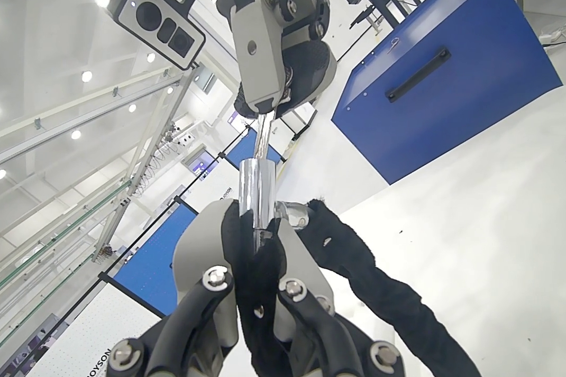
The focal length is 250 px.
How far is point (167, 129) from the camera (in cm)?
620.8
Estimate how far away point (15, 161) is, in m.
3.78
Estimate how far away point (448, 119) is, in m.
0.56
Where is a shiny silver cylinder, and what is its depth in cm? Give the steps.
Pixel: (256, 178)
Edges: (257, 158), (257, 250)
Apparent span = 250 - 158 = 92 px
Actual span ≈ 4.5 cm
Depth = focal length * actual span / apparent span = 250 * 4.5 / 92 = 12.2 cm
